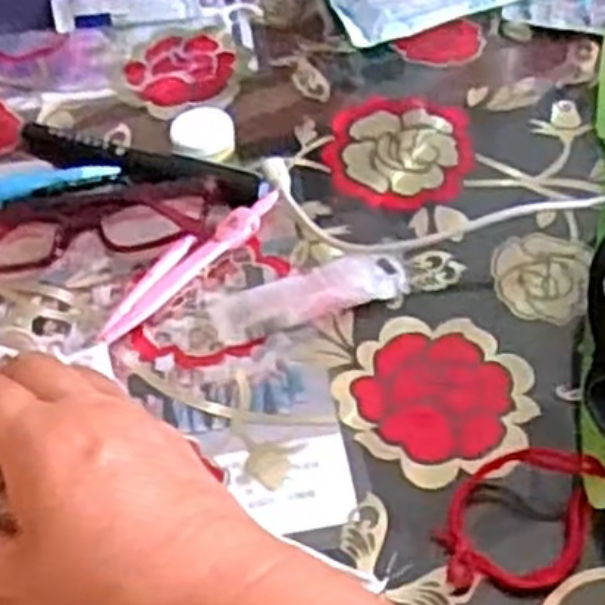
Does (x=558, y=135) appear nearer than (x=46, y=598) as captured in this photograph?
No

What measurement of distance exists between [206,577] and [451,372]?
0.518 ft

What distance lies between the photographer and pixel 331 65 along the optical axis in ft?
1.74

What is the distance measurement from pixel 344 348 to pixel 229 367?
0.05 metres

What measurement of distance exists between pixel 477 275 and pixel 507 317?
26 mm

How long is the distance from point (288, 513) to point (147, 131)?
23.5 centimetres

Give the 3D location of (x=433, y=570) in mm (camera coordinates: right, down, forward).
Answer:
(46, 94, 341)

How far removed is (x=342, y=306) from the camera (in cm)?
42.1

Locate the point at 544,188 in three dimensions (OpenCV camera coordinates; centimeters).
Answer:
(11.1, -5.2, 45.9)

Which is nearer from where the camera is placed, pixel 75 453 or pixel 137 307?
pixel 75 453

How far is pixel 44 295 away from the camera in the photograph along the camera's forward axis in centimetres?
44.6

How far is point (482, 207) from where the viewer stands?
45.5cm

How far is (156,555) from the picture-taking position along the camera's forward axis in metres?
0.28

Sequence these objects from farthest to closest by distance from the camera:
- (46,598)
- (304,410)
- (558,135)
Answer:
1. (558,135)
2. (304,410)
3. (46,598)

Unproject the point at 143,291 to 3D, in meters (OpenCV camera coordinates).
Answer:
(-0.070, -0.005, 0.438)

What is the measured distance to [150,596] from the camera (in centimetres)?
27.4

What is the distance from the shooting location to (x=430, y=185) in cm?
47.1

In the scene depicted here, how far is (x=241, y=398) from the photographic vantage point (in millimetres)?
398

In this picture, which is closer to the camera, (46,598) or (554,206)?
(46,598)

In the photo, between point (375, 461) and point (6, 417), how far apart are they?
14.0 cm

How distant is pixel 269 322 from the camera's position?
0.42m

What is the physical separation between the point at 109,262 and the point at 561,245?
0.20m

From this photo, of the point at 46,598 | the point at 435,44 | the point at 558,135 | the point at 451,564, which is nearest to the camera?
the point at 46,598
